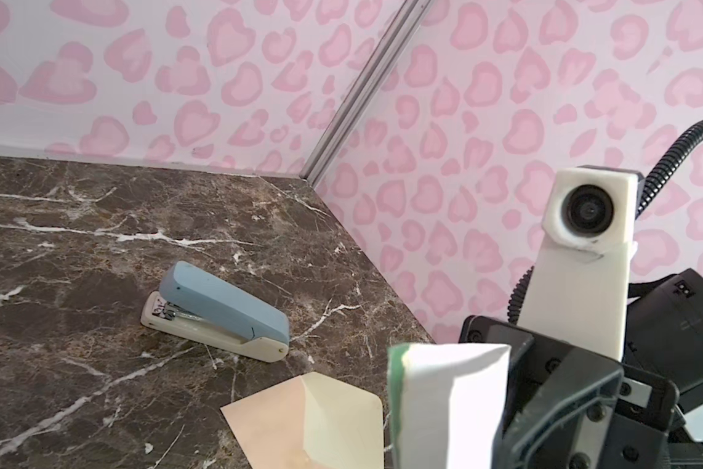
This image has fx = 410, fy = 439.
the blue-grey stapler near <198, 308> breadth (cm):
6.8
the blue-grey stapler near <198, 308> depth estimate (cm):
42.2
